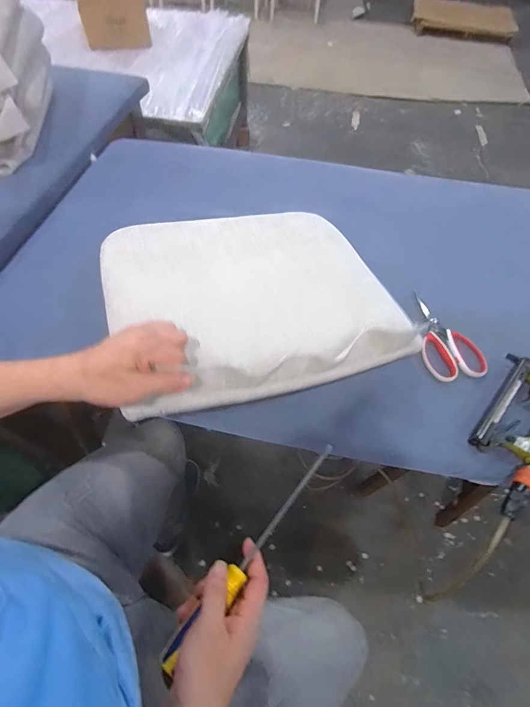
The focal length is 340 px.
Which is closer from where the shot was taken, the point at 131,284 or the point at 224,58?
the point at 131,284

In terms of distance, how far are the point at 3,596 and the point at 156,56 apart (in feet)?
6.283

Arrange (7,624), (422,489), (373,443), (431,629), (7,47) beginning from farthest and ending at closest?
(422,489), (431,629), (7,47), (373,443), (7,624)

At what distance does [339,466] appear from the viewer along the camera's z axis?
114.7cm

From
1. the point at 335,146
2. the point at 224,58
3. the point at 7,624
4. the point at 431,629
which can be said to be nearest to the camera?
the point at 7,624

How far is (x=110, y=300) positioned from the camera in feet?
1.599

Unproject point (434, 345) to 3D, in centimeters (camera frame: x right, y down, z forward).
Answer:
(28.5, -1.4, 58.0)

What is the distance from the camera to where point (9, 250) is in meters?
0.647

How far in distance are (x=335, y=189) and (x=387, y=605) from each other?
1.164 m

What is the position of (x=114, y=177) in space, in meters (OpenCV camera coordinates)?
(-0.359, -0.421, 0.822)

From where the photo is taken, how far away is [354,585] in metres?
1.026

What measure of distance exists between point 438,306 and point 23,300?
0.849 meters

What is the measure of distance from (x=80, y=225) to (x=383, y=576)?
4.060ft

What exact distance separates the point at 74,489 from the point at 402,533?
98.7 cm

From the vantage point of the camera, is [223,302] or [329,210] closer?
[223,302]

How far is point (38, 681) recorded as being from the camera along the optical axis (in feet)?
0.807

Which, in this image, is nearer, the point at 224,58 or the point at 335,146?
the point at 224,58

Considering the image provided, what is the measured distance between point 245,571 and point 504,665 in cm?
100.2

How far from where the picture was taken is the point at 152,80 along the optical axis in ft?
4.372

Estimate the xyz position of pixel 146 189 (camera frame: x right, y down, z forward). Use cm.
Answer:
(-28.1, -38.8, 81.7)

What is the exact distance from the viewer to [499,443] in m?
0.483

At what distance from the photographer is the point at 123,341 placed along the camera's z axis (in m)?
0.363

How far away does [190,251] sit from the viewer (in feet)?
1.868
